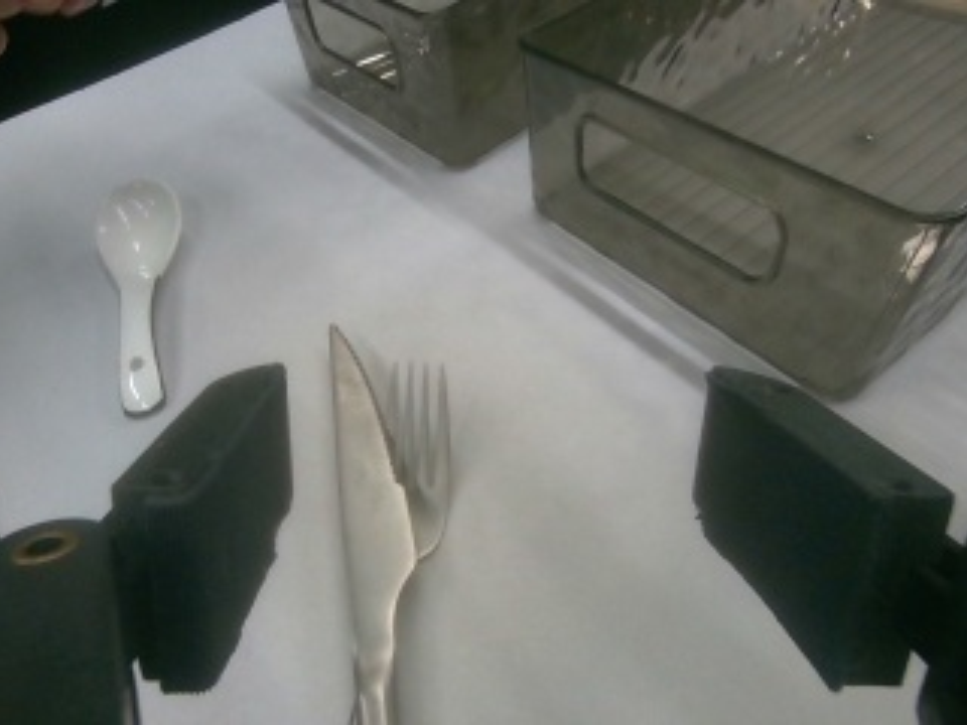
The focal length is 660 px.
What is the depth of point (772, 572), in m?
0.084
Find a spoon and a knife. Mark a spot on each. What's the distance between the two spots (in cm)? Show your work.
Spoon: pixel (140, 219), depth ≈ 32.0 cm
Knife: pixel (376, 499), depth ≈ 20.0 cm
Offset in the image plane ≈ 16.8 cm
Depth offset = 32.0 − 20.0 = 12.0 cm
Distance = √(offset in the image plane² + depth offset²) = √(16.8² + 12.0²) = 20.6 cm
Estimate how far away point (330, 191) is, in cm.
32.8
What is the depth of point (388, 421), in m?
0.236
